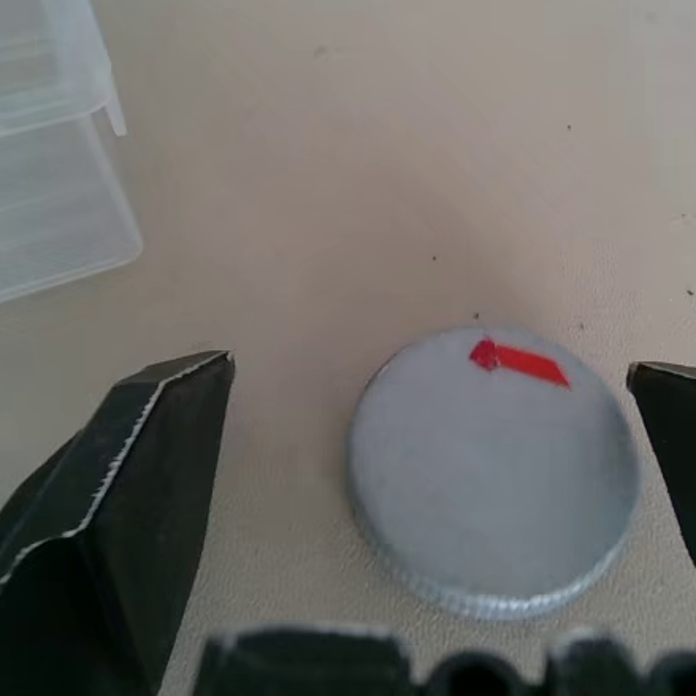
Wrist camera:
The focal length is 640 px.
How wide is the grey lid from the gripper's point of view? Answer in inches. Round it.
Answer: 2 inches
